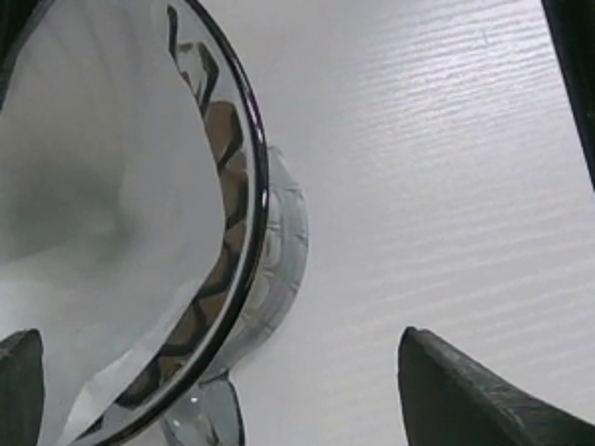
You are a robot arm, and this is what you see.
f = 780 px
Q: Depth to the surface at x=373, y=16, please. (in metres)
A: 0.316 m
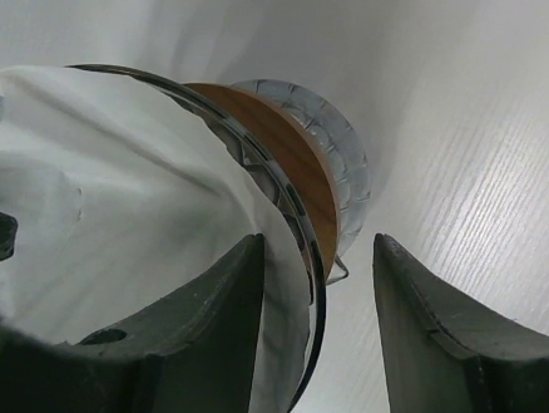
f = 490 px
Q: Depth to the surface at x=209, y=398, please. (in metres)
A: 0.081 m
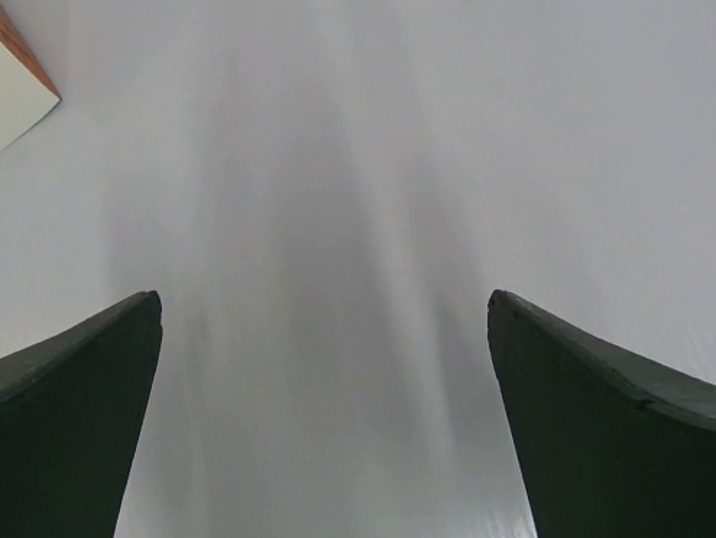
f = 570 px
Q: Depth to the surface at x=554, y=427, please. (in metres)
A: 0.110 m
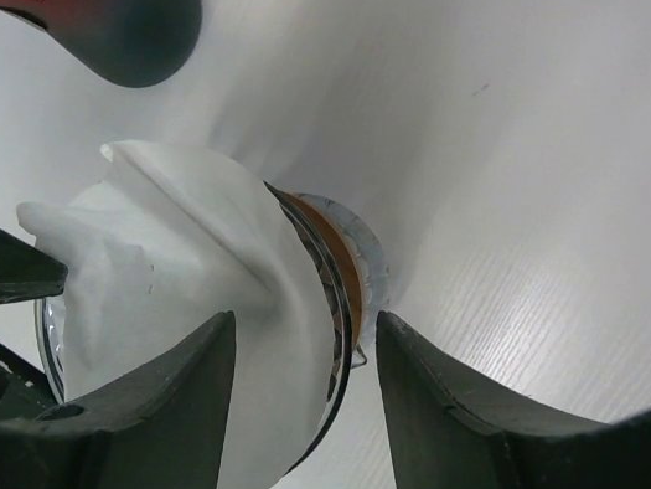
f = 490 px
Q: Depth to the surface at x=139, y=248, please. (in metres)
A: 0.159 m
